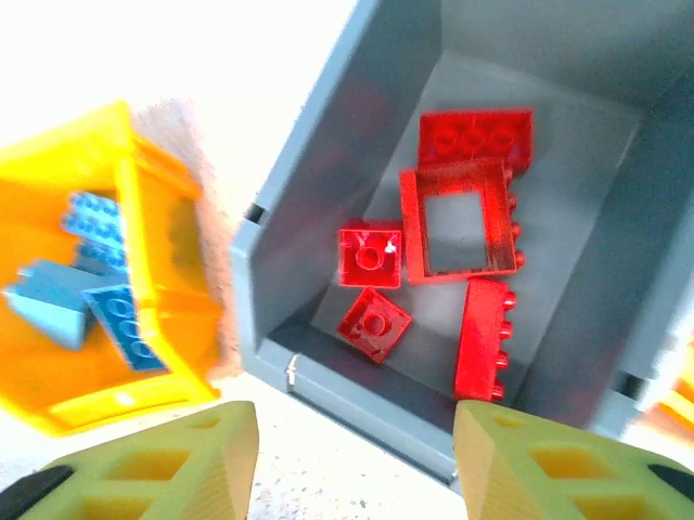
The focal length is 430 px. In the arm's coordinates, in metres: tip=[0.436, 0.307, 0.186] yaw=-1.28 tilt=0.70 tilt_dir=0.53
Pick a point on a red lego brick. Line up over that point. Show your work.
Red lego brick: at (374, 324)
Going straight down, the gripper lands at: (407, 383)
Error right in the image ≈ -0.019 m
Error up in the image ≈ 0.034 m
Image right, in the arm's axes = (cos(yaw), sin(yaw)) = (cos(-1.28), sin(-1.28)) = (0.287, -0.958)
Image up, in the arm's axes = (-sin(yaw), cos(yaw)) = (0.958, 0.287)
Move = error right * image right + error up * image up = -0.019 * (0.287, -0.958) + 0.034 * (0.958, 0.287) = (0.027, 0.028) m
Goal = tip + move = (0.436, 0.307) + (0.027, 0.028) = (0.463, 0.335) m
Distance to move = sqrt(0.027^2 + 0.028^2) = 0.039 m
Lined up before moving (within 0.02 m)? 0.039 >= 0.02, so no
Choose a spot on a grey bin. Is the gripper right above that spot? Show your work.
Grey bin: at (601, 69)
Going straight down, the gripper lands at: (407, 383)
Error right in the image ≈ 0.113 m
Error up in the image ≈ 0.165 m
Image right, in the arm's axes = (cos(yaw), sin(yaw)) = (cos(-1.28), sin(-1.28)) = (0.287, -0.958)
Image up, in the arm's axes = (-sin(yaw), cos(yaw)) = (0.958, 0.287)
Move = error right * image right + error up * image up = 0.113 * (0.287, -0.958) + 0.165 * (0.958, 0.287) = (0.191, -0.061) m
Goal = tip + move = (0.436, 0.307) + (0.191, -0.061) = (0.627, 0.246) m
Distance to move = sqrt(0.191^2 + (-0.061)^2) = 0.201 m
Lined up (within 0.02 m)? 0.201 >= 0.02, so no
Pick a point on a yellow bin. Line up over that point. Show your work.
Yellow bin: at (61, 390)
Going straight down, the gripper lands at: (407, 383)
Error right in the image ≈ -0.220 m
Error up in the image ≈ -0.004 m
Image right, in the arm's axes = (cos(yaw), sin(yaw)) = (cos(-1.28), sin(-1.28)) = (0.287, -0.958)
Image up, in the arm's axes = (-sin(yaw), cos(yaw)) = (0.958, 0.287)
Move = error right * image right + error up * image up = -0.220 * (0.287, -0.958) + (-0.004) * (0.958, 0.287) = (-0.067, 0.210) m
Goal = tip + move = (0.436, 0.307) + (-0.067, 0.210) = (0.369, 0.517) m
Distance to move = sqrt((-0.067)^2 + 0.210^2) = 0.220 m
Lined up before moving (within 0.02 m)? 0.220 >= 0.02, so no
